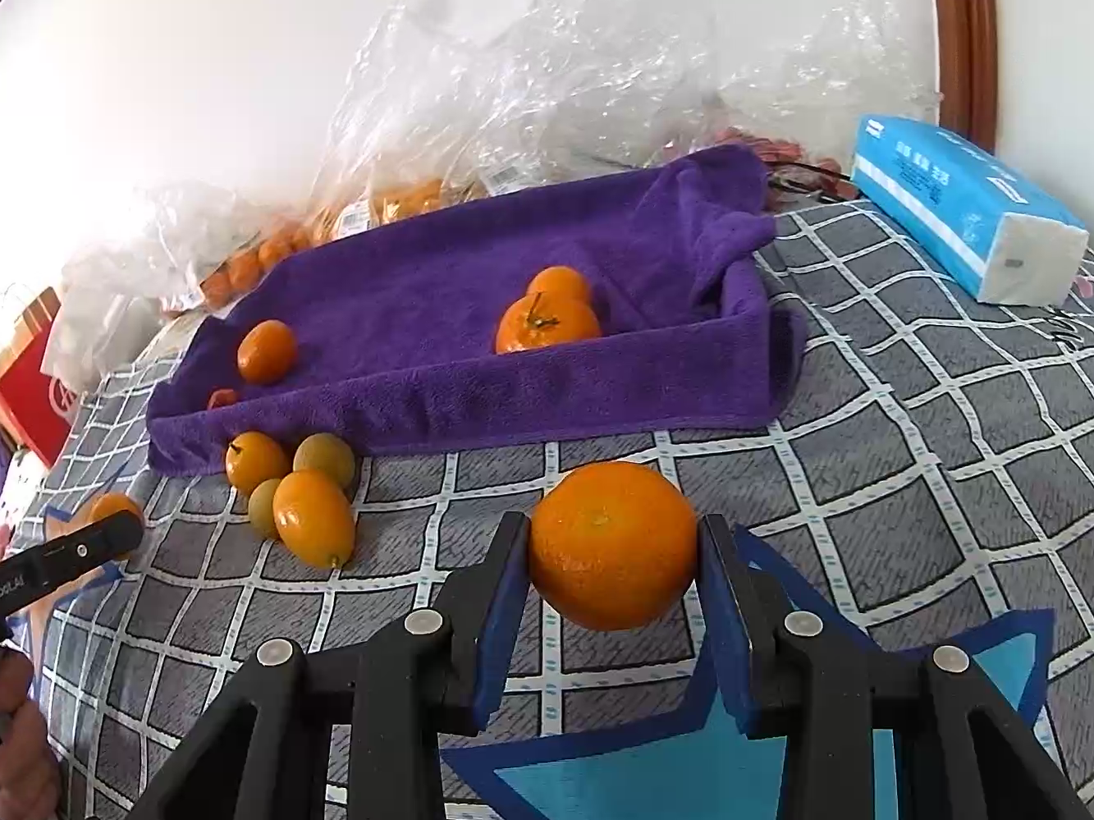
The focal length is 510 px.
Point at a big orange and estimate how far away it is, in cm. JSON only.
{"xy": [611, 556], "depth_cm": 10.1}
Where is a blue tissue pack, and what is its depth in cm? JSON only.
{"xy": [994, 231], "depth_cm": 18.1}
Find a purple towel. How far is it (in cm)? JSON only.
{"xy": [391, 316], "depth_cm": 29.1}
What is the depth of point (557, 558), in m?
0.103
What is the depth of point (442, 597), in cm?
8.4
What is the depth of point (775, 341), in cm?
19.1
